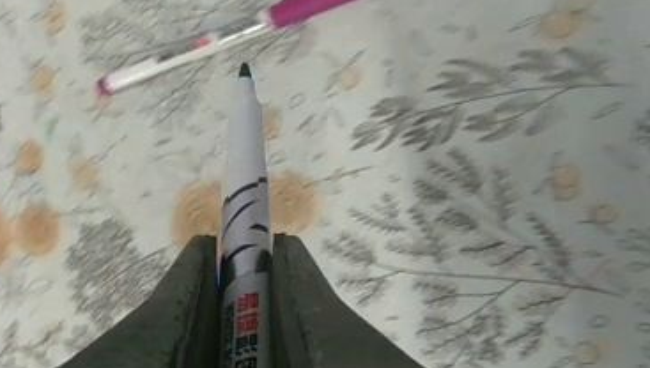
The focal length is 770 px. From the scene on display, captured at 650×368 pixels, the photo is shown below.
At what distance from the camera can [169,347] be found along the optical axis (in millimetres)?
90

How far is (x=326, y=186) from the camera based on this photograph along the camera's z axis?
346mm

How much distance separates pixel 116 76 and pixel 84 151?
47mm

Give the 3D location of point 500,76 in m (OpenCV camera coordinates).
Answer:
(0.070, -0.044, 0.319)

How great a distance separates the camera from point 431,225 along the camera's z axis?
0.331 m

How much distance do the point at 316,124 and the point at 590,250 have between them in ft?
0.410

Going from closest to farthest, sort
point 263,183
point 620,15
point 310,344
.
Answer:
point 310,344
point 263,183
point 620,15

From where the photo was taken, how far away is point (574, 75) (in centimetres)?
30.9

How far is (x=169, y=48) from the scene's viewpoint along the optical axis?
1.222 feet

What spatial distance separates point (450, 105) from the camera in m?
0.326

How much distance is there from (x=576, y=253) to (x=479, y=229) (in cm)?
3.8

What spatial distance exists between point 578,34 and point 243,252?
21.7cm

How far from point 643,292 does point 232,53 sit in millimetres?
202

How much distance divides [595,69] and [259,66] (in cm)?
14.4

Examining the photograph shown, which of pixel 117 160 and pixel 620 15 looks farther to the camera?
pixel 117 160

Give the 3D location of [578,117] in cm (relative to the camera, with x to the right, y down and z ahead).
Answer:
(9.8, -2.6, 31.0)

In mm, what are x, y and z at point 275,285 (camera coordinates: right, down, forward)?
(-8, 16, 119)

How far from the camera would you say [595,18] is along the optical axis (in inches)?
12.04

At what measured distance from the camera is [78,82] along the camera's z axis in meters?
0.392

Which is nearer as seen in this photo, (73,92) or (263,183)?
(263,183)

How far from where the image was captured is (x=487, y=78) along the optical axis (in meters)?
0.321

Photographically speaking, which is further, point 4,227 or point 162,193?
point 4,227

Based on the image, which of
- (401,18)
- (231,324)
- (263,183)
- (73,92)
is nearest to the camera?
(231,324)
